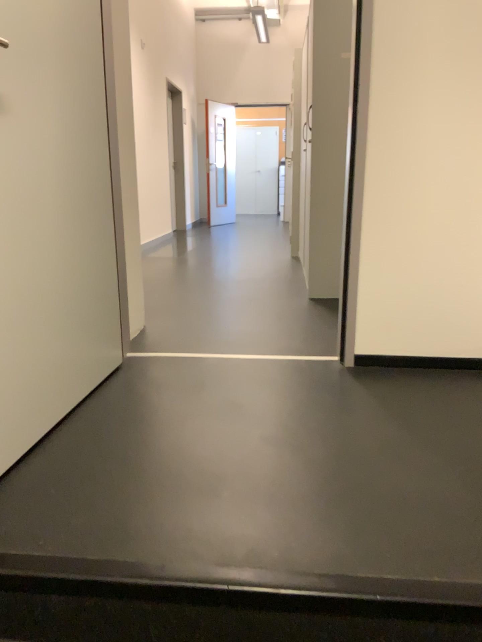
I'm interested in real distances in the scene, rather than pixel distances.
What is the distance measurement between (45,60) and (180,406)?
1.10m

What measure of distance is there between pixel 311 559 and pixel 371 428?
2.04ft

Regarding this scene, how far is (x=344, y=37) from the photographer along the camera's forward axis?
308cm

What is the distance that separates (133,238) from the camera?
8.23 feet

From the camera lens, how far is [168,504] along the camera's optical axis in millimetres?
1229

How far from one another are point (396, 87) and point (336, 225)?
1.44 metres

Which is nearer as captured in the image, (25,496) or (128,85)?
(25,496)

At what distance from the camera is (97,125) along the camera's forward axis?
190 cm

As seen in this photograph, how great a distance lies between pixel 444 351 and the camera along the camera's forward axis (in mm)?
2123

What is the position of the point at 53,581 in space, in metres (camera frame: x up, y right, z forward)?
(-0.52, -0.36, 1.04)

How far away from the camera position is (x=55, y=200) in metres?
1.57

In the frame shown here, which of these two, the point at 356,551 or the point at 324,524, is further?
the point at 324,524

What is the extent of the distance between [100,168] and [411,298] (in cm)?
126

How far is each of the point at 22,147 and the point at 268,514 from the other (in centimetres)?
109

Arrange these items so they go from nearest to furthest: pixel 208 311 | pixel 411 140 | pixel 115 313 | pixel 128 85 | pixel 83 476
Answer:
pixel 83 476 → pixel 411 140 → pixel 115 313 → pixel 128 85 → pixel 208 311

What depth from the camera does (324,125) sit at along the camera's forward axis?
129 inches

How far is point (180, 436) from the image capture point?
61.5 inches

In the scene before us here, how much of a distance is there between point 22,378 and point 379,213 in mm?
1355

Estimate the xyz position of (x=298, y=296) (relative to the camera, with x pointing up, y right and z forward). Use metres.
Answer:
(0.12, 0.38, 3.47)

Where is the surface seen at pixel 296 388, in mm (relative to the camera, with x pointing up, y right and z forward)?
(-267, 201, 1919)

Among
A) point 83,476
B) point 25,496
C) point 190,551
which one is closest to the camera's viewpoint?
point 190,551

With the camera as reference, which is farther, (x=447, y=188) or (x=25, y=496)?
(x=447, y=188)

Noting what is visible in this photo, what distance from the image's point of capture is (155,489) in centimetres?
129
